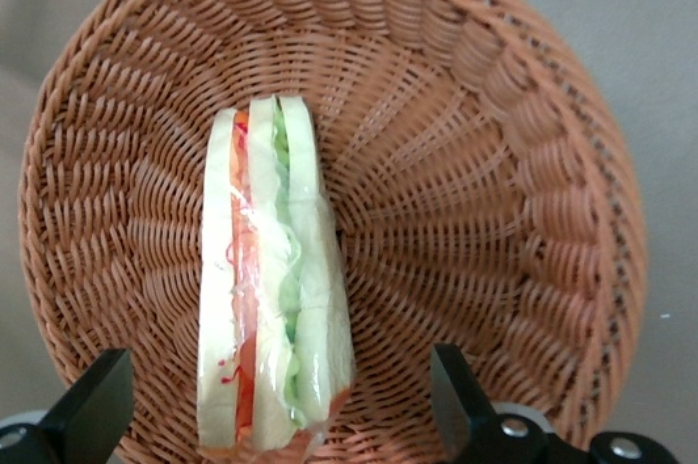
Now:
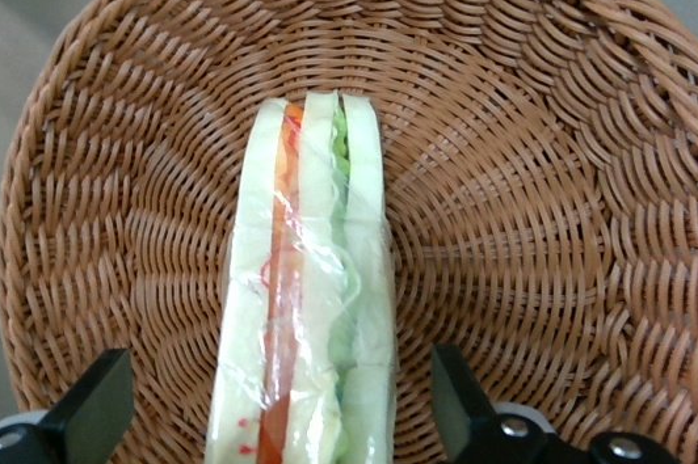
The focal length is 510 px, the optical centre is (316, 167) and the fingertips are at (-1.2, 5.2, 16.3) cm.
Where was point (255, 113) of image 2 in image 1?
[212, 123]
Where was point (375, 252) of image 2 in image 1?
[312, 223]
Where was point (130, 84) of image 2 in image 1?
[107, 115]
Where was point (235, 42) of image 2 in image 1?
[188, 64]
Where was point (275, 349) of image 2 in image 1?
[240, 307]
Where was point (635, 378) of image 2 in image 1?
[549, 287]
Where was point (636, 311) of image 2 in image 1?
[544, 234]
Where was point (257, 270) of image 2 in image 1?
[223, 252]
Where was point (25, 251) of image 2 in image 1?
[48, 267]
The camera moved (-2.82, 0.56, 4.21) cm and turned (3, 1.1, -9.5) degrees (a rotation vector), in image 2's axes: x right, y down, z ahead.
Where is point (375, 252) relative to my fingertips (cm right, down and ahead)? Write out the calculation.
In image 1: (312, 223)
Lens distortion: small
With the camera's turn undone = (312, 223) rotated by (-3, -1.1, 9.5) degrees = (291, 248)
Shift in x = 291 - 375 = -84 px
Pixels from centre = 291 - 316 = -25 px
Depth = (focal length * move right - pixels from centre * move ahead) / shift = (510 * (-2.82) - (-25) * 4.21) / (-84) = (-1438.2 - (-105.25)) / (-84) = -1332.95 / (-84) = 15.9 cm
Right of the camera = (x - centre x) * depth / focal length = (375 - 316) * 15.9 / 510 = 1.8 cm
Down from the camera = (y - centre y) * depth / focal length = (252 - 167) * 15.9 / 510 = 2.6 cm
Offset = (right, down, depth) - fingertips = (1.8, 2.6, 15.9) - (-1.2, 5.2, 16.3) = (3.0, -2.6, -0.4) cm
Between the fingers? no
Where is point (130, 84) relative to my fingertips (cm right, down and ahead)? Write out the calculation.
In image 1: (107, 115)
Lens distortion: small
With the camera's turn undone = (107, 115) rotated by (-3, -1.1, 9.5) degrees = (106, 107)
Shift in x = 106 - 130 = -24 px
Pixels from centre = 106 - 316 = -210 px
Depth = (focal length * move right - pixels from centre * move ahead) / shift = (510 * (-2.82) - (-210) * 4.21) / (-24) = (-1438.2 - (-884.1)) / (-24) = -554.1 / (-24) = 23.1 cm
Right of the camera = (x - centre x) * depth / focal length = (130 - 316) * 23.1 / 510 = -8.4 cm
Down from the camera = (y - centre y) * depth / focal length = (84 - 167) * 23.1 / 510 = -3.8 cm
Offset = (right, down, depth) - fingertips = (-8.4, -3.8, 23.1) - (-1.2, 5.2, 16.3) = (-7.2, -9.0, 6.8) cm
Between the fingers? no
